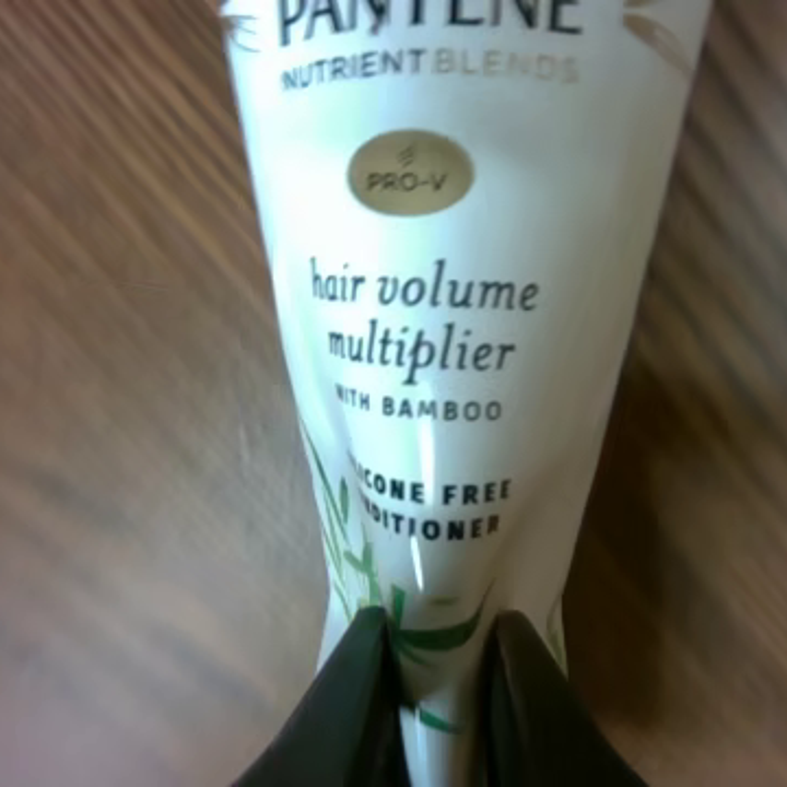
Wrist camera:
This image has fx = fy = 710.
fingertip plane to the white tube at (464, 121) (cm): 1
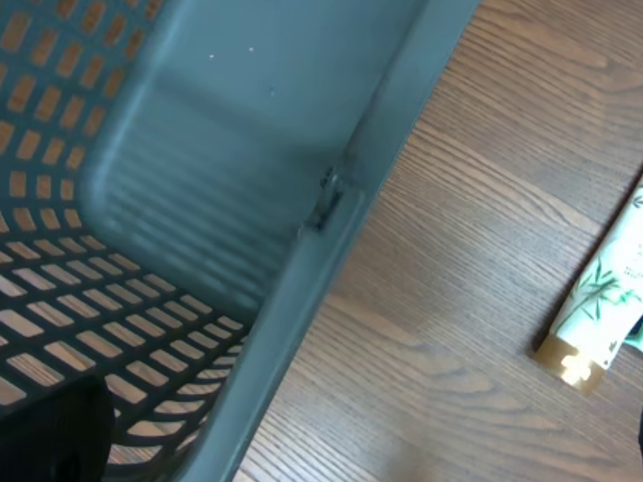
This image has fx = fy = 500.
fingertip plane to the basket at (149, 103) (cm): 40
